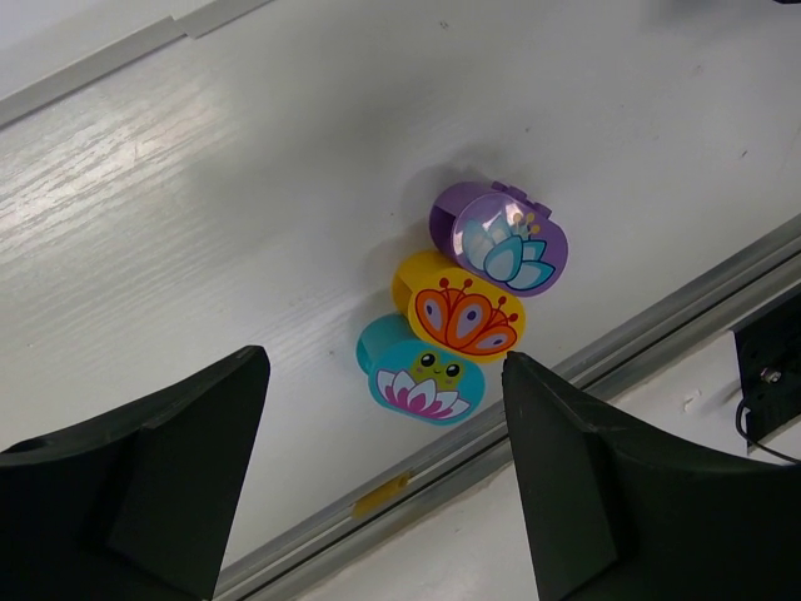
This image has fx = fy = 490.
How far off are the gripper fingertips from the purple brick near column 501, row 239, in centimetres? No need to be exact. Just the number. 10
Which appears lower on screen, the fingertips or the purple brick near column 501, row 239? the fingertips
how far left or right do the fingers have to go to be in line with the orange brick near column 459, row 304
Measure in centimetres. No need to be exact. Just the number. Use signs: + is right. +3
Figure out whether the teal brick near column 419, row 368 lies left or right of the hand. right
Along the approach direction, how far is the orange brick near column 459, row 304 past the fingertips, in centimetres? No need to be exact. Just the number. 6
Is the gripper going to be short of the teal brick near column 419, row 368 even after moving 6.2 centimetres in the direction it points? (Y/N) N
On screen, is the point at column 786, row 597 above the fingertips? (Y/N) N
